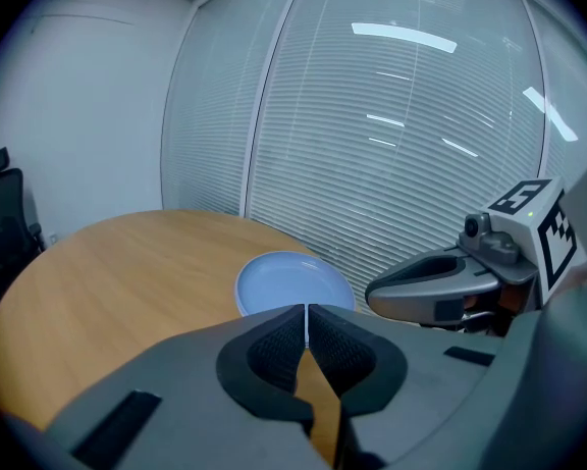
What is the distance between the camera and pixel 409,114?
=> Estimated at 35 centimeters.
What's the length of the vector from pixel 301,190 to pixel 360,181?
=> I get 24 centimeters.
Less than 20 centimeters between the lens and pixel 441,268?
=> Yep.
